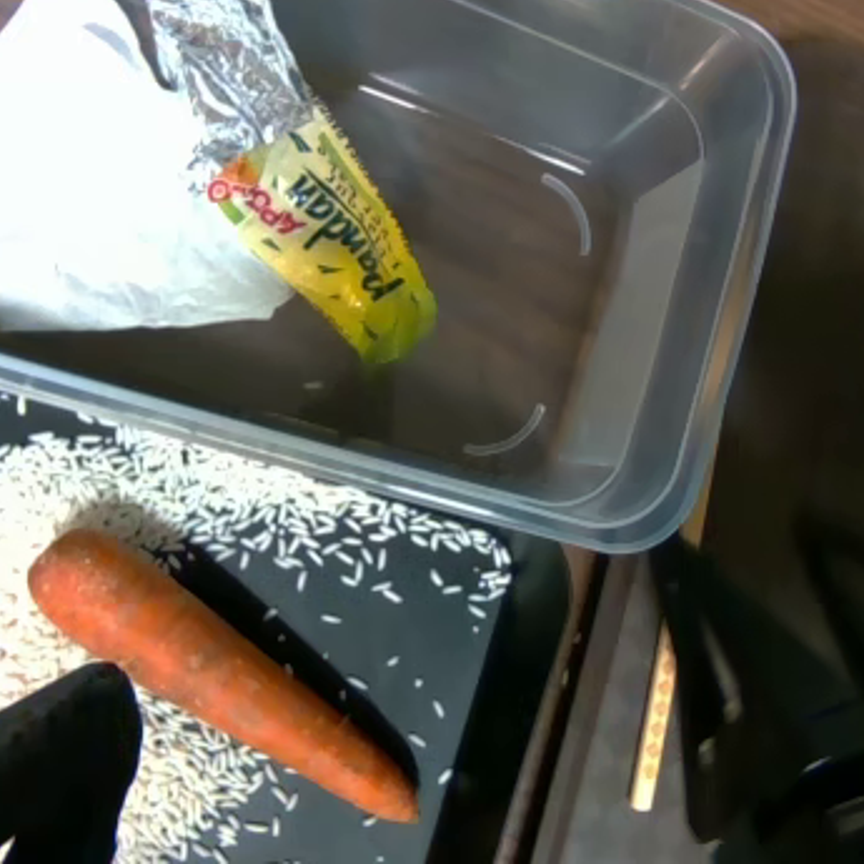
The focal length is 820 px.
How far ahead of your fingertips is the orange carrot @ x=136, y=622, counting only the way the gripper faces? Around 0.103 metres forward.
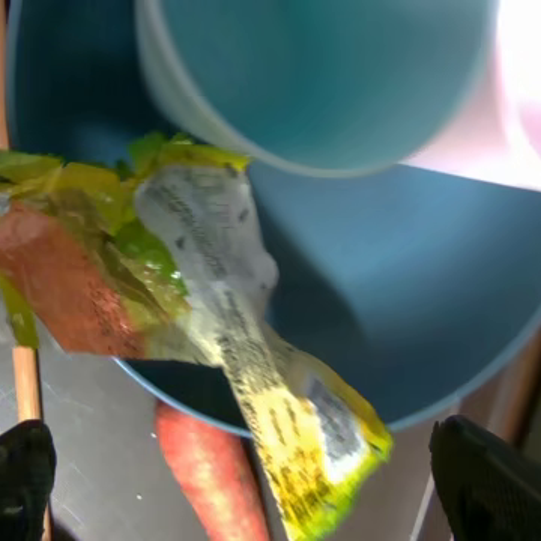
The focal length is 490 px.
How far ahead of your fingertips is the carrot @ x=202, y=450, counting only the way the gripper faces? Around 0.058 metres forward.
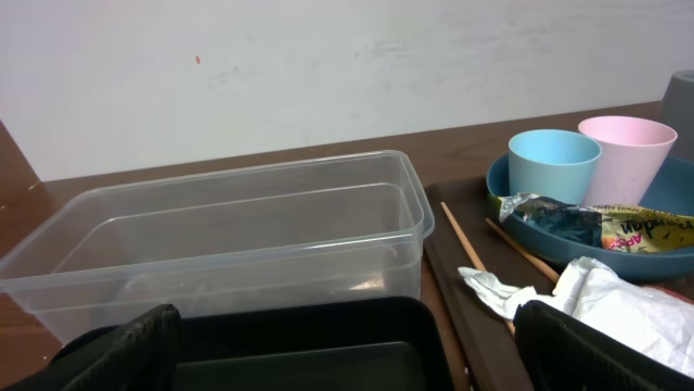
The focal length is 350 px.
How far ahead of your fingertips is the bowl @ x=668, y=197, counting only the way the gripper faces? Around 0.234 metres forward.
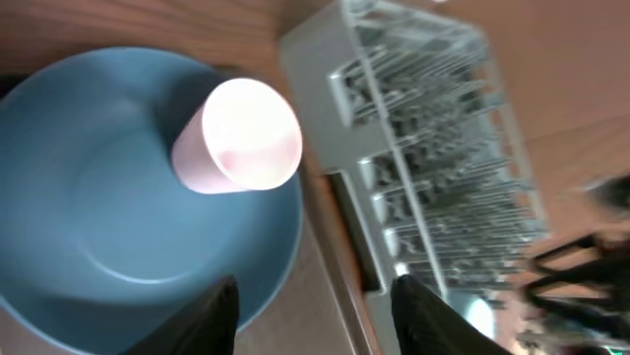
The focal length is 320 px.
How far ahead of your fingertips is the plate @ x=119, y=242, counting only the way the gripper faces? Around 0.108 metres forward.
